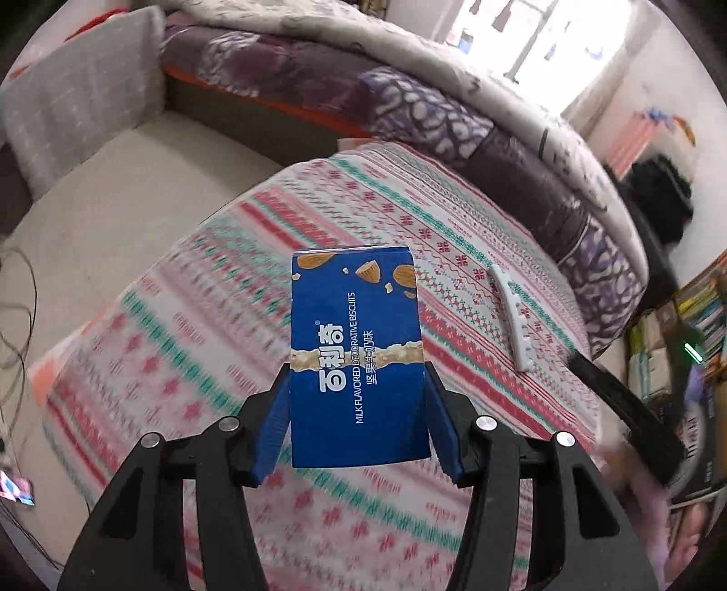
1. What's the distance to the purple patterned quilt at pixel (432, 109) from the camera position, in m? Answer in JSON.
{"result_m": 0.421}
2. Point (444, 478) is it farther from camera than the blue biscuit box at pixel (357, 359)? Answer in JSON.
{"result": true}
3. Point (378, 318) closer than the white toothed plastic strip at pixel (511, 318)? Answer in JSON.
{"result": true}
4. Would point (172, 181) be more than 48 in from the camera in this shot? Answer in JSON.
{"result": false}
